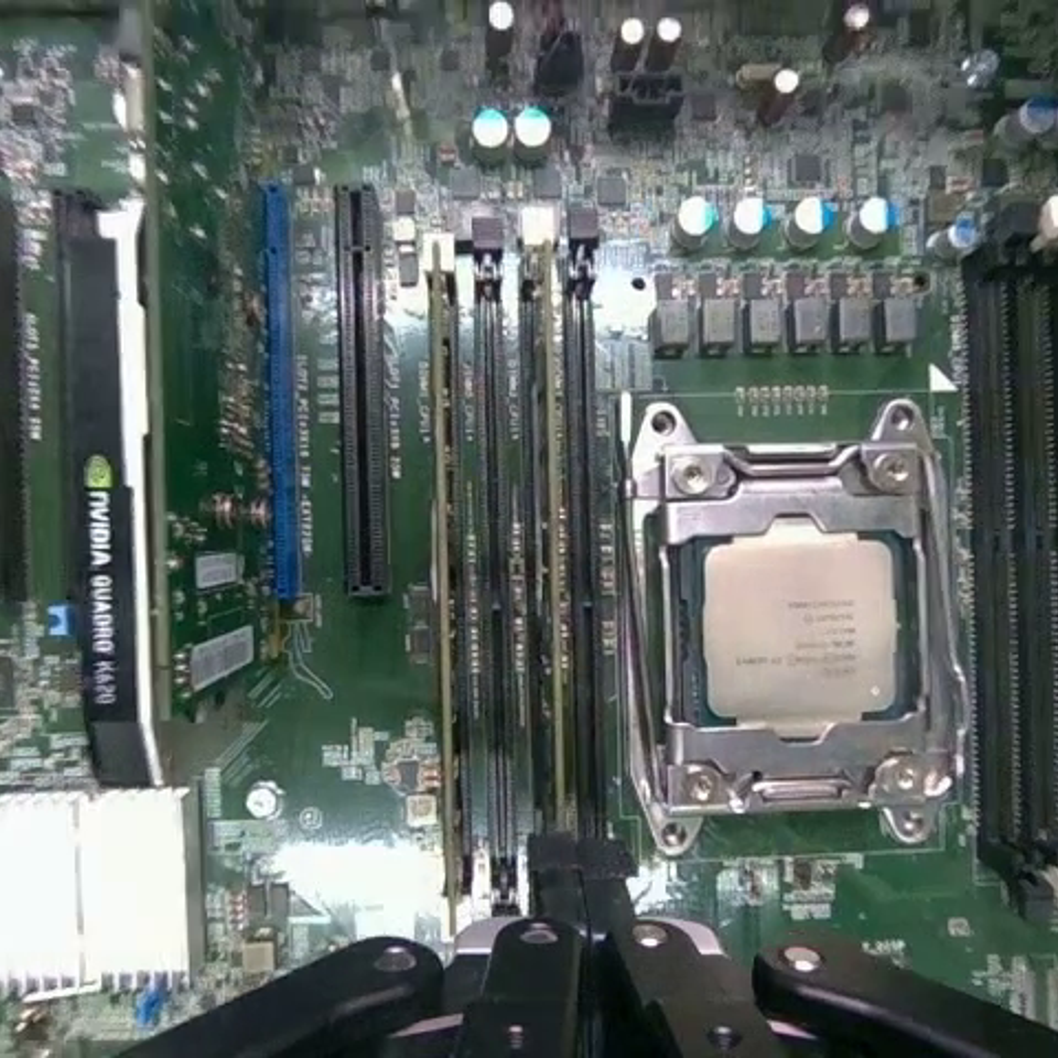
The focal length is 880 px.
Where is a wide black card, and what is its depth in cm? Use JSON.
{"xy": [106, 483], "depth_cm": 12.8}
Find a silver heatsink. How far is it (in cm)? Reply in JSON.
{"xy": [78, 882], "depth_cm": 18.6}
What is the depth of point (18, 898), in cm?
18.5
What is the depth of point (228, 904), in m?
0.197
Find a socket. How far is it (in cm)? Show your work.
Location: (803, 629)
Edge pixels: (627, 625), (955, 619)
Size in the image = √((955 - 627)² + (625 - 619)²) = 328 px
Real size ≈ 7.5 cm
Depth = focal length · real size / size in the image = 880 · 7.5 / 328 = 20.1 cm
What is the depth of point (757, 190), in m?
0.201
